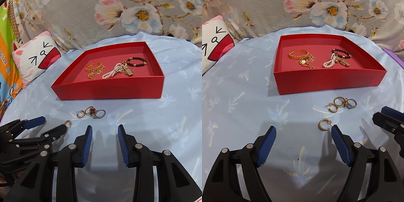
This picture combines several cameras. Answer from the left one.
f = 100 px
The point at (155,115) sits 14 centimeters from the camera.
The cat-face pillow located at (36,59) sits 48 centimeters from the camera.
The red box located at (112,91) sits 18 centimeters from the camera.
The point at (50,58) sits 54 centimeters from the camera.
The point at (82,140) sits 9 centimeters from the camera.
